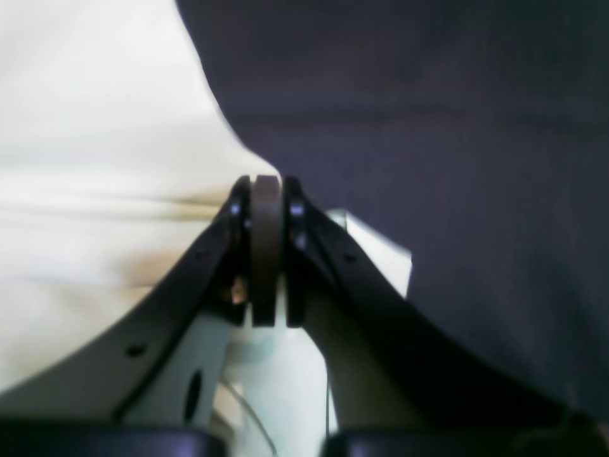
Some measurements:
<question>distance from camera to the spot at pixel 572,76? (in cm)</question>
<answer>approx. 19.0 cm</answer>
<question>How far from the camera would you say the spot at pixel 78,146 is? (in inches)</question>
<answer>approx. 6.7 in</answer>
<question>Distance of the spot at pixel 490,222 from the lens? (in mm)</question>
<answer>approx. 199 mm</answer>
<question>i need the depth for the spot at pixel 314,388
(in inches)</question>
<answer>approx. 7.4 in</answer>
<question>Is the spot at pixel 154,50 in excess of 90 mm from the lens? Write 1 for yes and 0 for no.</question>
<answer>1</answer>
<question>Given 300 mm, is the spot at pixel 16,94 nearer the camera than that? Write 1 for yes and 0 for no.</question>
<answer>1</answer>
